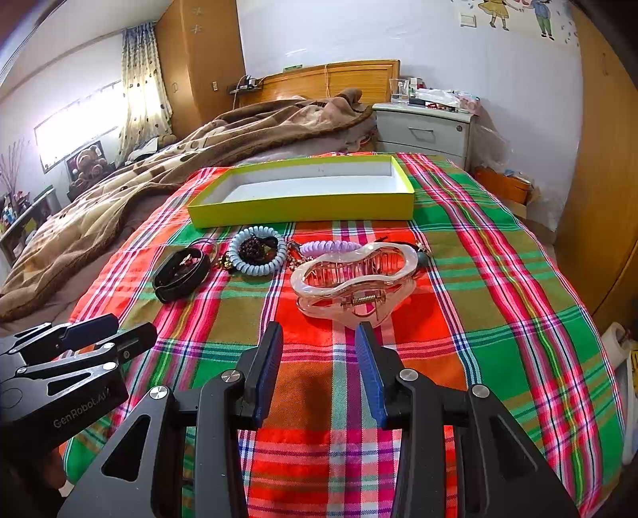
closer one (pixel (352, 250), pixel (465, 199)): pixel (352, 250)
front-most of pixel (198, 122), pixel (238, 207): pixel (238, 207)
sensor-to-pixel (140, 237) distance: 30.5 cm
